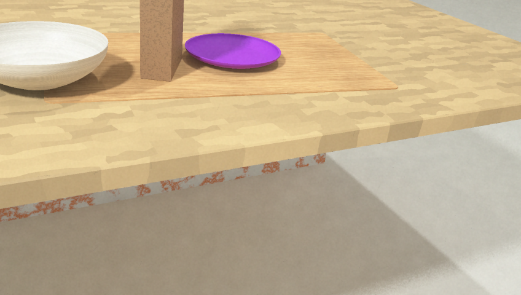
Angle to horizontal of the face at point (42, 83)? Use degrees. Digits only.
43
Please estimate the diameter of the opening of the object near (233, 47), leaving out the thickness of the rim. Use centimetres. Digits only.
14.1
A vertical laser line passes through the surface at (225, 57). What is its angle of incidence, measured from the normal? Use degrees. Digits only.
0
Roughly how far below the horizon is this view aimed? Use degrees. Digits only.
28
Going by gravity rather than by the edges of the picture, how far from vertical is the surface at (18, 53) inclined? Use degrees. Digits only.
55
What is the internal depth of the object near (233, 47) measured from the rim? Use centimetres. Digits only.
1.3
